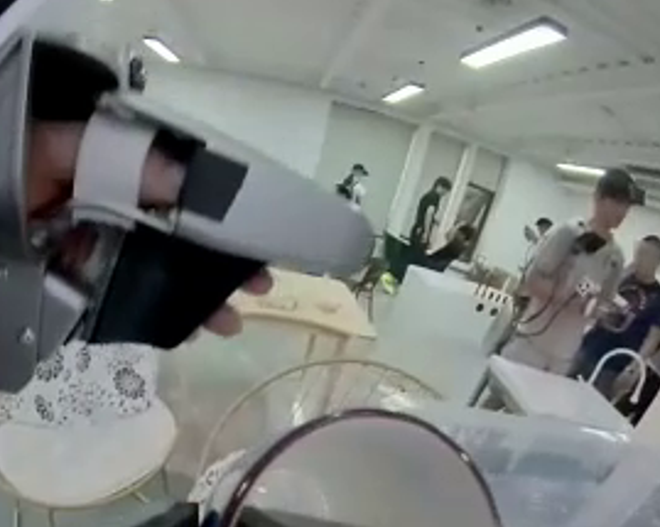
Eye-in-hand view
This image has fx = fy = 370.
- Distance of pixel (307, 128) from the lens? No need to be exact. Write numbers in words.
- five hundred sixty-seven centimetres
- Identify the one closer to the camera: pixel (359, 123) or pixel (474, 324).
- pixel (474, 324)
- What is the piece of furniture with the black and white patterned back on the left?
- It is a chair with a pale round seat.
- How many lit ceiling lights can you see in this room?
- There are four lit ceiling lights in view.
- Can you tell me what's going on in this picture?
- A tilted, slightly blurry view shows a hand in a grey and black device close to the camera, with chairs, tables and several people standing around a bright white room behind it.
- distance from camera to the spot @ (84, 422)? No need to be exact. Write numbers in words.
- sixty-one centimetres
